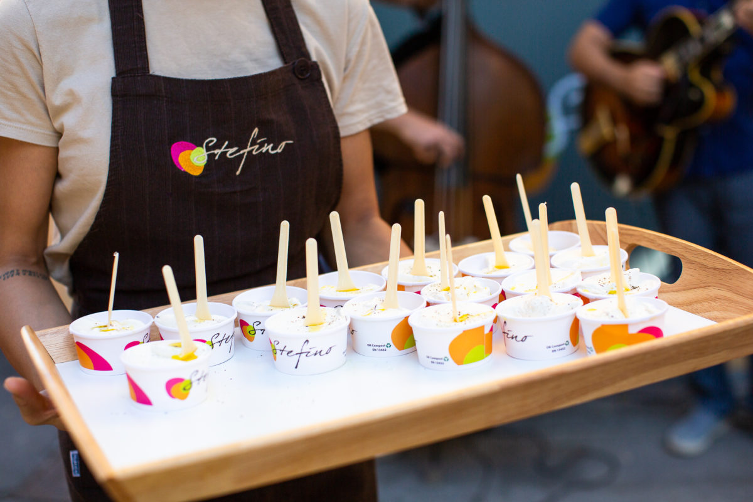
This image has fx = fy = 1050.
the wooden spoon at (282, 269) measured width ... 1 cm
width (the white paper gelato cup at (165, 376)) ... 6 cm
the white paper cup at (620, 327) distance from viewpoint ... 87 cm
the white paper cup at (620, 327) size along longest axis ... 7 cm
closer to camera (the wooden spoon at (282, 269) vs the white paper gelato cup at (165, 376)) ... the white paper gelato cup
